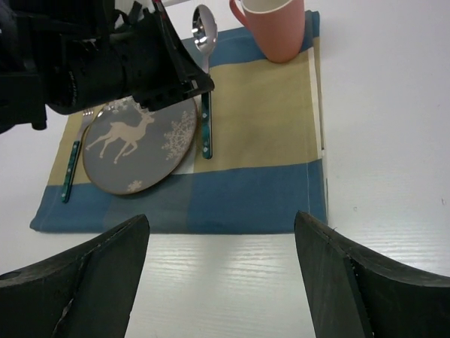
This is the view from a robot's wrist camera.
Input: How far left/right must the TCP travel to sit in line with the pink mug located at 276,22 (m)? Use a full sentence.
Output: Compared with the fingertips, the pink mug located at 276,22 sits off to the side by 0.066 metres right.
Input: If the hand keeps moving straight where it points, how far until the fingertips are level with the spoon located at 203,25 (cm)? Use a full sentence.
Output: Depth-wise, along the approach, the spoon located at 203,25 lies in front of the fingers by 33.2 centimetres.
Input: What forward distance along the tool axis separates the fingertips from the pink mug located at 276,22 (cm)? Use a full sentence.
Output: Measured along the approach axis, the fingertips are short of the pink mug located at 276,22 by 32.8 centimetres.
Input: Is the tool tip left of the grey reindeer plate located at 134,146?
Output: no
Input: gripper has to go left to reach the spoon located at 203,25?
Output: yes
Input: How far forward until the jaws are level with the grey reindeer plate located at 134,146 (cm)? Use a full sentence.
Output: Moving straight along its axis, the tool tip reaches the level of the grey reindeer plate located at 134,146 after 28.1 centimetres.
